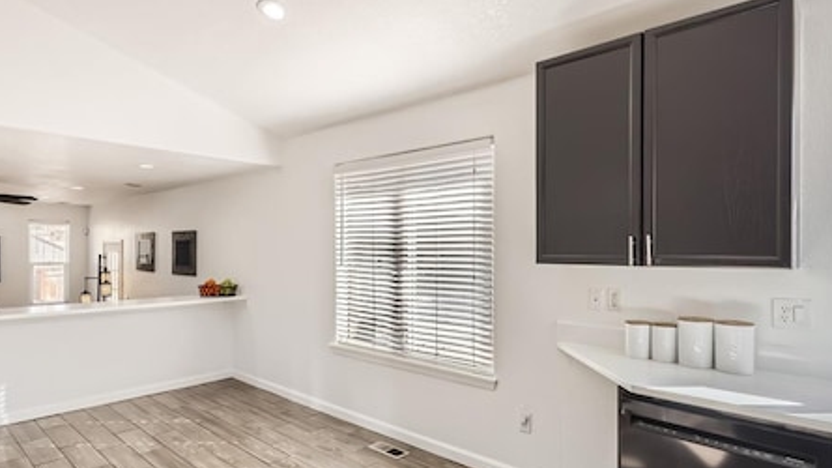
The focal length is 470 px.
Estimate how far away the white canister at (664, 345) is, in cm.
214.5
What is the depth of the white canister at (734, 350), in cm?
195.9
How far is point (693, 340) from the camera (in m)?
2.039
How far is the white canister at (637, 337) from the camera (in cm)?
221.9
